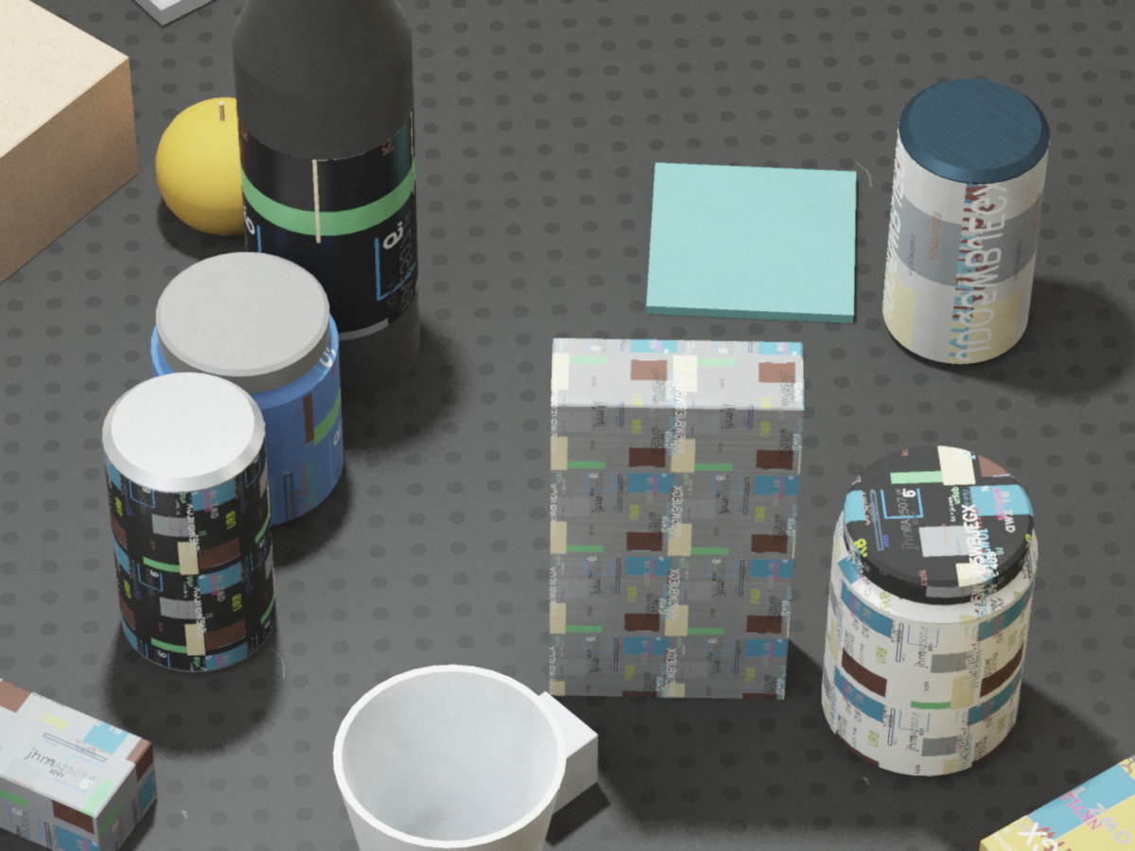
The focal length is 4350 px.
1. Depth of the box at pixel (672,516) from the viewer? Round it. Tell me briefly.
The distance between the lens and the box at pixel (672,516) is 1.7 m.
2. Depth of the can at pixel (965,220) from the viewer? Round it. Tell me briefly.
The distance between the lens and the can at pixel (965,220) is 1.9 m.
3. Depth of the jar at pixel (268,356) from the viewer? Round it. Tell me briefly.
The distance between the lens and the jar at pixel (268,356) is 1.8 m.
